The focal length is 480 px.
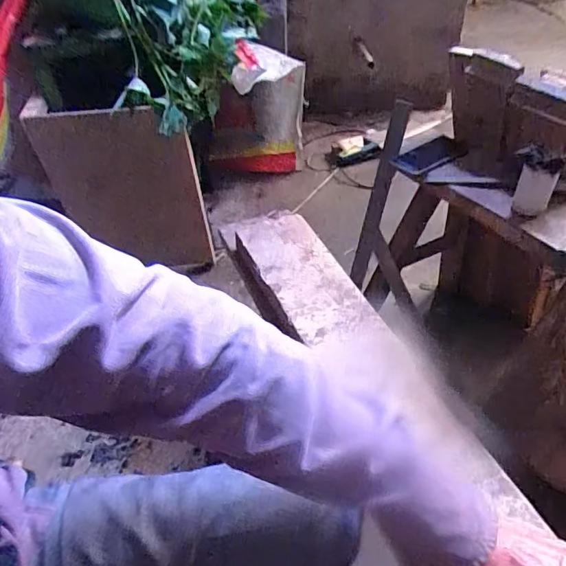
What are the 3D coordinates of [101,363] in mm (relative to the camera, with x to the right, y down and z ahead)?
(-105, 47, 275)

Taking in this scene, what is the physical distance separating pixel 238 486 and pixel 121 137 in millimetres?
913

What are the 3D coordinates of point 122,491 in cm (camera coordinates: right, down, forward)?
(-15.8, 20.5, 46.7)

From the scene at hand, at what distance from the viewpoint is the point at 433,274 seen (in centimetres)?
136.0

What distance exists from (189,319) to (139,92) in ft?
2.834

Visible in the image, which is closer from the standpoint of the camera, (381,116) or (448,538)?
(448,538)

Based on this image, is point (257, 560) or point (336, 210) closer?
point (257, 560)

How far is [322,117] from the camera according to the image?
2123mm

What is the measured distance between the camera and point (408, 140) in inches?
41.57

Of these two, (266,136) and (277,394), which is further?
(266,136)

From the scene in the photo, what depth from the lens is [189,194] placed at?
45.68 inches

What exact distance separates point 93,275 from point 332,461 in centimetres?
20.1

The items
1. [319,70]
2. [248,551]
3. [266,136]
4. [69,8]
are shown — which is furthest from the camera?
[319,70]

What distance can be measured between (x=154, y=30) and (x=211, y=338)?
93.4 cm

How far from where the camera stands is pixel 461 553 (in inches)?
13.52

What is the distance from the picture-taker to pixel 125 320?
0.932 ft

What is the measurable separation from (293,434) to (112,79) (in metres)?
1.027

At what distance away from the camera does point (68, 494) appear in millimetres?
466

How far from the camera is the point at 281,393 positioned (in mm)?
324

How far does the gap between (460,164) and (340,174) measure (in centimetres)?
84.8

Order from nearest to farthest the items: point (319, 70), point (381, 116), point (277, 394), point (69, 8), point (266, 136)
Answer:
point (277, 394) < point (69, 8) < point (266, 136) < point (381, 116) < point (319, 70)

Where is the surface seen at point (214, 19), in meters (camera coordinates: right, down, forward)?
(-0.152, -0.585, 1.057)

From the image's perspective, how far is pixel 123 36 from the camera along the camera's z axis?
3.419 ft
